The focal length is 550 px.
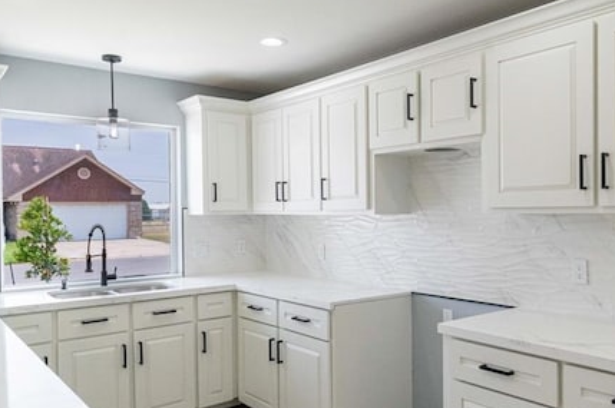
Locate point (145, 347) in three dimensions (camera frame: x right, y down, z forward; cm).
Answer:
(-103, 93, 361)

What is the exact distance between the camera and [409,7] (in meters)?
2.78

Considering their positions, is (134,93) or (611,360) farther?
(134,93)

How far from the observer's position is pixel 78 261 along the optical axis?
4.06m

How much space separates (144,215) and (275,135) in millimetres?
1231

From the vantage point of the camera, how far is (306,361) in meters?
3.25

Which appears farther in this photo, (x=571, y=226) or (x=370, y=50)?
(x=370, y=50)

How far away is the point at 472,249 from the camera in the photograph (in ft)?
9.91

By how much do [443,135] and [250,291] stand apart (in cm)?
177

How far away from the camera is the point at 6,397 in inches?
63.4

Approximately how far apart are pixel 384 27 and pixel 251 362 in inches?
92.6

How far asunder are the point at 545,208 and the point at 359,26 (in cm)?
151

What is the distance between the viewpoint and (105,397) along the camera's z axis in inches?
137

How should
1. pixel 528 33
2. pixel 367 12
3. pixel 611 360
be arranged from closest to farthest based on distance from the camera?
pixel 611 360 < pixel 528 33 < pixel 367 12

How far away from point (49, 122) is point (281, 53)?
1706 mm

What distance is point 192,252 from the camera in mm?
4459

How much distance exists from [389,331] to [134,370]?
5.42 ft

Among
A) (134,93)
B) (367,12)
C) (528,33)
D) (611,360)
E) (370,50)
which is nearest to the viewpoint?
(611,360)

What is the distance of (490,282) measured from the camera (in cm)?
291

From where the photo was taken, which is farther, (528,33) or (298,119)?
(298,119)

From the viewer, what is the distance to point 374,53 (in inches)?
142

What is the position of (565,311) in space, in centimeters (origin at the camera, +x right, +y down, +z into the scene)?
(125, 52, 252)

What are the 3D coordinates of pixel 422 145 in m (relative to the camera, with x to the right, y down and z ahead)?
(0.61, -0.31, 2.85)
